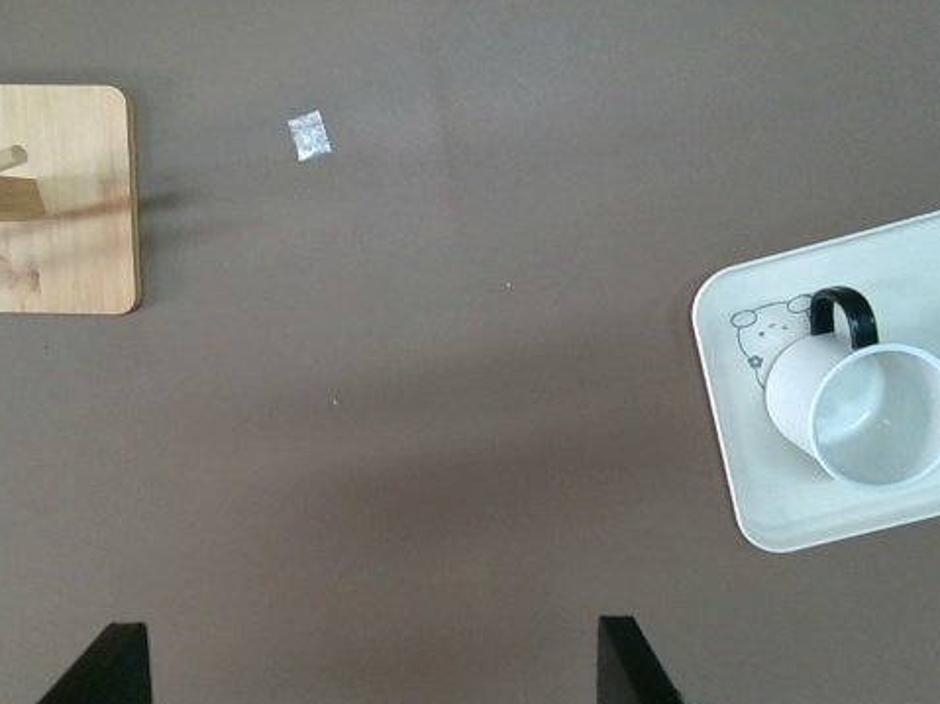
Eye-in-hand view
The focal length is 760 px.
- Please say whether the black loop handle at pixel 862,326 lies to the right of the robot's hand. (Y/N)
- Y
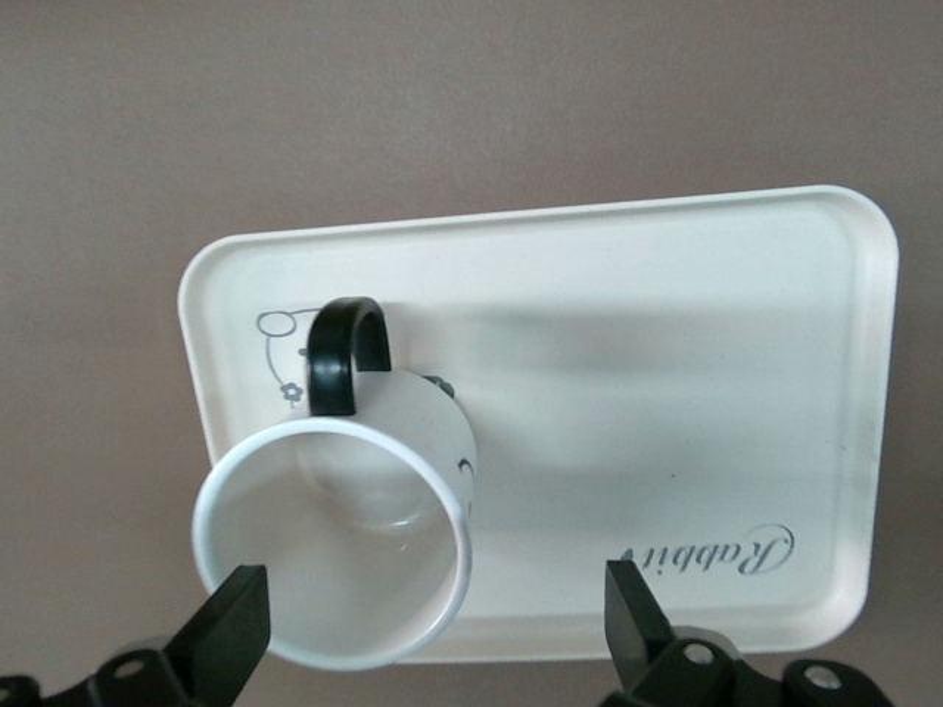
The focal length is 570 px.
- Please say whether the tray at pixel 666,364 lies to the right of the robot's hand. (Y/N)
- Y
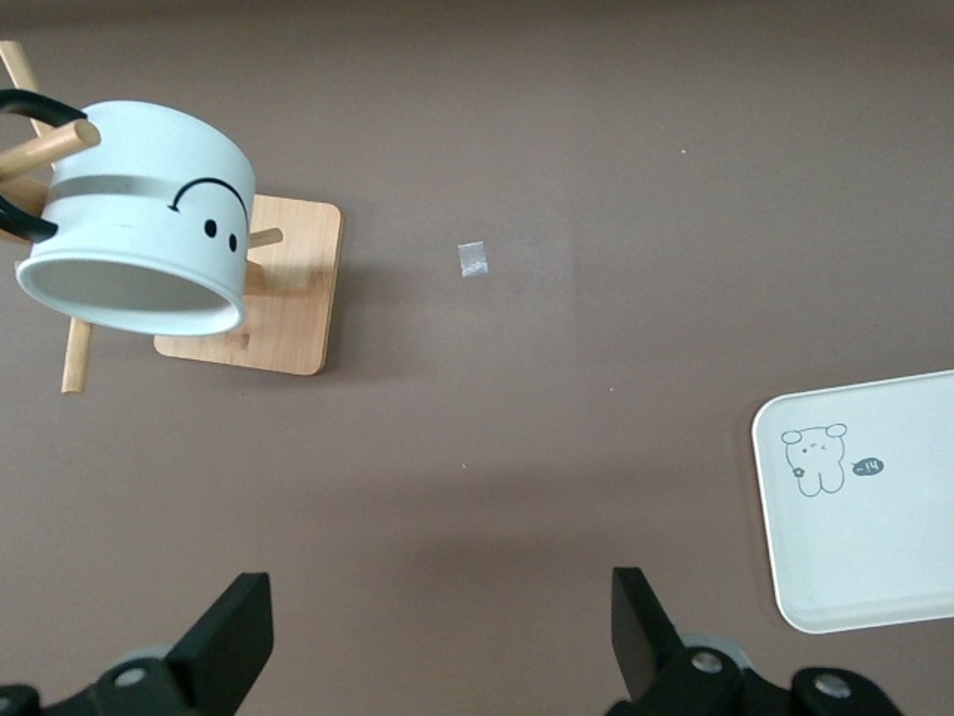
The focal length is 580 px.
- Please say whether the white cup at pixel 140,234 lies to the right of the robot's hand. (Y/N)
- N
